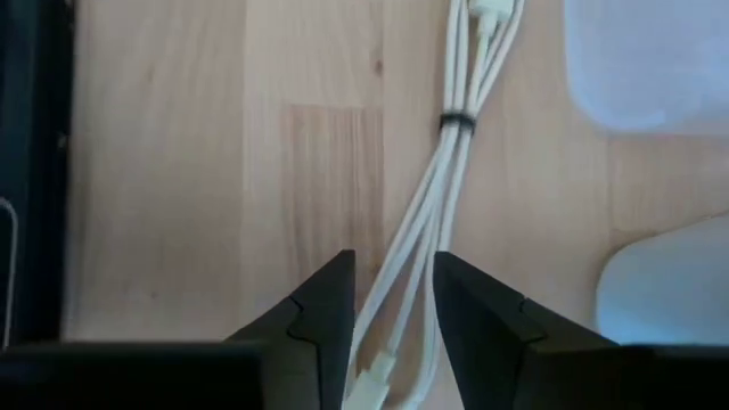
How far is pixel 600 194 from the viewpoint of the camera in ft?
0.461

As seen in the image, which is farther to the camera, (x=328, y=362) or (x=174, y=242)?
(x=174, y=242)

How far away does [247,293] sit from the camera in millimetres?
116

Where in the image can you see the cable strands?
(424, 216)

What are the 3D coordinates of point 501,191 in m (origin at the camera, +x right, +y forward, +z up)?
(0.050, 0.133, 0.004)

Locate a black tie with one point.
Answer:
(457, 120)

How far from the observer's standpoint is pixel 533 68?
0.451ft

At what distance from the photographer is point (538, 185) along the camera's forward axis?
0.445ft

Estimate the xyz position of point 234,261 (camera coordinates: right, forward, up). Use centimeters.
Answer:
(-4.0, 11.6, -1.8)

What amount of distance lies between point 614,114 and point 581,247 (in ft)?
0.177

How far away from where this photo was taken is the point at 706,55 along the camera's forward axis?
15.3 centimetres

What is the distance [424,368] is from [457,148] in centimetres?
7.5

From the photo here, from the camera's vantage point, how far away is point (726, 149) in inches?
6.04

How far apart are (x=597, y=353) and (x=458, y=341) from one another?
4.4 cm

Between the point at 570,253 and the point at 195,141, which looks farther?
the point at 570,253

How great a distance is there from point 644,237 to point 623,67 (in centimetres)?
6.7

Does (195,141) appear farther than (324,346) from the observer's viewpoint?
Yes

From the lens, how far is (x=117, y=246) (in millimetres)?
110

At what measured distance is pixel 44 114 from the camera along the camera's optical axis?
4.12 inches
